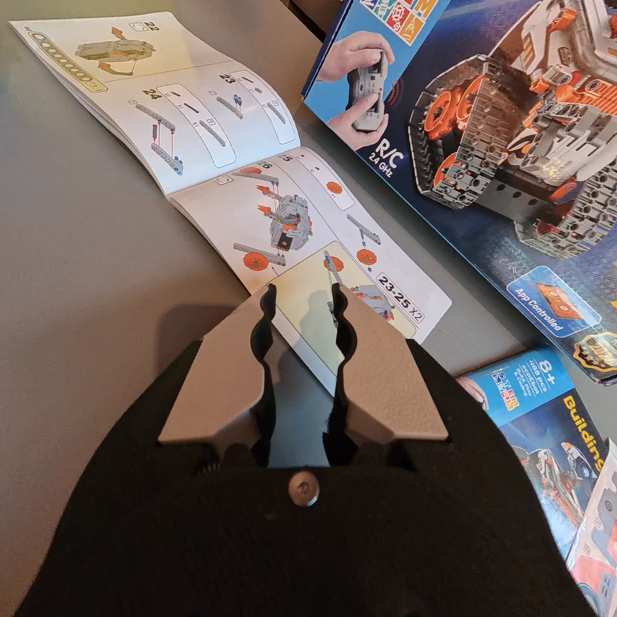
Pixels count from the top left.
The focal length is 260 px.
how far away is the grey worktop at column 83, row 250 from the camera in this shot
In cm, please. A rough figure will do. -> 14 centimeters
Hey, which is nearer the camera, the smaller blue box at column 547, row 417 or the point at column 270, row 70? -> the smaller blue box at column 547, row 417
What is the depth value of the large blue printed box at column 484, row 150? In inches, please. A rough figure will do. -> 7 inches
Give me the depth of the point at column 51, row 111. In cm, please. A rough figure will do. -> 17 centimeters
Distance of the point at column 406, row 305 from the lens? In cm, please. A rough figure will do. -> 19 centimeters
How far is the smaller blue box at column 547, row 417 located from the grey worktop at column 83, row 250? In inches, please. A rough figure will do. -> 13 inches
